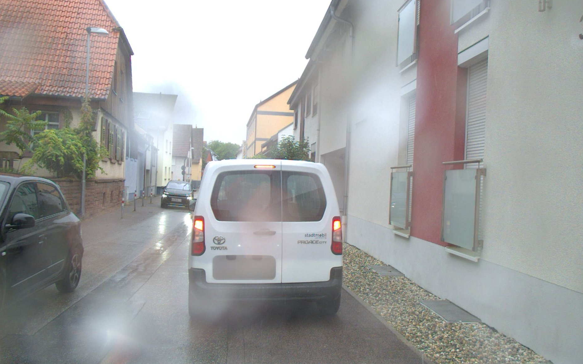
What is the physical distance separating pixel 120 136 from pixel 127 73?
366 centimetres

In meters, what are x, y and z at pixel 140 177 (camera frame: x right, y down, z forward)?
(-12.36, -0.39, 41.35)

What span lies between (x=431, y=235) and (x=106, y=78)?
621 inches

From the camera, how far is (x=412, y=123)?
30.6 feet

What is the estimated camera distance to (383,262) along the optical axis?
9.98 m

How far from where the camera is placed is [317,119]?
68.6 ft

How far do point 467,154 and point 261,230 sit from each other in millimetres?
3183

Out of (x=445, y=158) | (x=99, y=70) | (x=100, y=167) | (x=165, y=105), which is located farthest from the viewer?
(x=165, y=105)

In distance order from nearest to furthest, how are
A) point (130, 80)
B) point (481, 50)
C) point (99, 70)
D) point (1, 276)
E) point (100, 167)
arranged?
1. point (1, 276)
2. point (481, 50)
3. point (100, 167)
4. point (99, 70)
5. point (130, 80)

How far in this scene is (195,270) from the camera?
5.31 m

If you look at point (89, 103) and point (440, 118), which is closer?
point (440, 118)

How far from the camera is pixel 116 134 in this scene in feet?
78.4

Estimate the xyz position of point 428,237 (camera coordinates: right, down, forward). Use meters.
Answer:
(2.13, 0.82, 7.81)

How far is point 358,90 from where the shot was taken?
13.3 meters

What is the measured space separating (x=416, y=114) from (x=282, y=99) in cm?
4593

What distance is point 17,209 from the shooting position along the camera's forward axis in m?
6.01

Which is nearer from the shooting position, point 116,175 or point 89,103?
point 89,103

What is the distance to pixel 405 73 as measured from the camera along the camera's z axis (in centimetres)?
928

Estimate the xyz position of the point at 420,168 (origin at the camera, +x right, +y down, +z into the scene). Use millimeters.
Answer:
(2126, -210, 8269)

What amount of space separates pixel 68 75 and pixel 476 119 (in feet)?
55.5

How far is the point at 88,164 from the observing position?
18009mm

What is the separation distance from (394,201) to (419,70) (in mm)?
2362

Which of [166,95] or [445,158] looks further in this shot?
[166,95]
